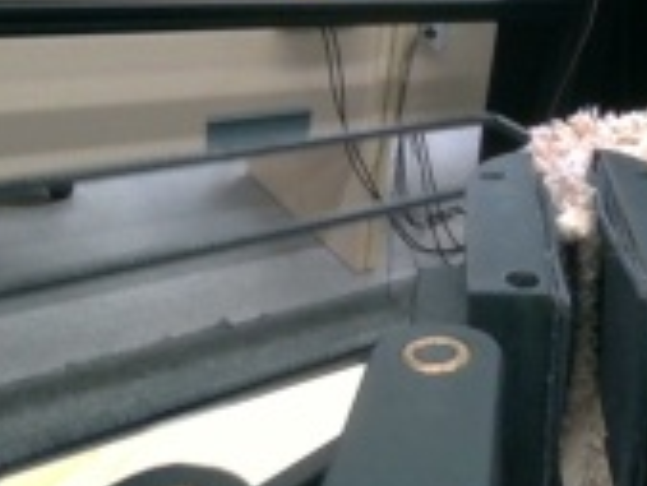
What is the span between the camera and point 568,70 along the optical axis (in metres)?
1.397

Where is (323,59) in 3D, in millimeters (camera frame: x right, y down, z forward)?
(4, -346, 1562)

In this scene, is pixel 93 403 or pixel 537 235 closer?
pixel 537 235

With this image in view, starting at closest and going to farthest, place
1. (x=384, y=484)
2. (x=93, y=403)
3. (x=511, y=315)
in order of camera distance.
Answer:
(x=384, y=484), (x=511, y=315), (x=93, y=403)

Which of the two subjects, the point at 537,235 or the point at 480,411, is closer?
the point at 480,411

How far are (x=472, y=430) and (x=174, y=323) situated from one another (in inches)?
64.31

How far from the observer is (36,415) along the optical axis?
1.443m

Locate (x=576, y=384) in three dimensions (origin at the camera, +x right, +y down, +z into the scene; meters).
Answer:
(0.028, 0.016, 0.091)

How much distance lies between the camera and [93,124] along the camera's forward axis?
4.719 feet

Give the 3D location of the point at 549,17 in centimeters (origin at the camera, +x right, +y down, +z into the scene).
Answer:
(38.9, -38.9, 136.5)

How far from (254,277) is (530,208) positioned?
174.0cm

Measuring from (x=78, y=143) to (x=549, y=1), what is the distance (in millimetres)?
818

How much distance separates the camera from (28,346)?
1.583 m

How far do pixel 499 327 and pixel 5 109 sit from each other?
139.7 cm

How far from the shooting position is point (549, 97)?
1.436 metres

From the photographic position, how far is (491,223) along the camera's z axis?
90 millimetres

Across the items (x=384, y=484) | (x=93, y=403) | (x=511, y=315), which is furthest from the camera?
(x=93, y=403)

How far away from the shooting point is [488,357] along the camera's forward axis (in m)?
0.070

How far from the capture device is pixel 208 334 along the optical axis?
1649 millimetres

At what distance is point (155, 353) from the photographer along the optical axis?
5.216 feet

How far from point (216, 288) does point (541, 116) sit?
756mm

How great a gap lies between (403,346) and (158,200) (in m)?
2.025
